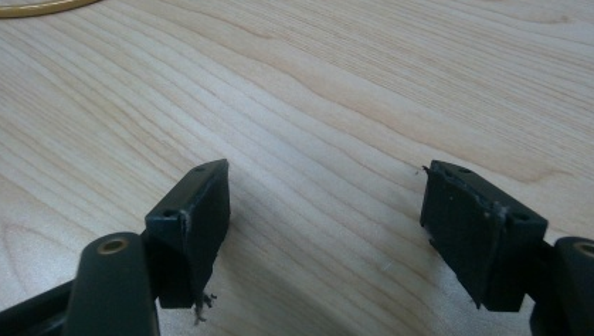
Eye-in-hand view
Depth estimate for the spot at <331, 274>, please.
A) 57mm B) 107mm C) 30mm
B
Depth estimate for the spot at <36, 193>, please.
A) 55mm B) 117mm
B
Depth estimate for the spot at <410, 314>, please.
A) 101mm B) 71mm
A
Depth estimate for the spot at <312, 141>, please.
A) 189mm B) 132mm C) 270mm
B
Depth estimate for the spot at <520, 19>, please.
A) 19mm B) 166mm C) 40mm D) 81mm
B
Depth estimate for the spot at <67, 57>, please.
A) 248mm B) 151mm
B
Tell me the distance from the camera to the spot at <404, 247>.
A) 73mm B) 111mm
B
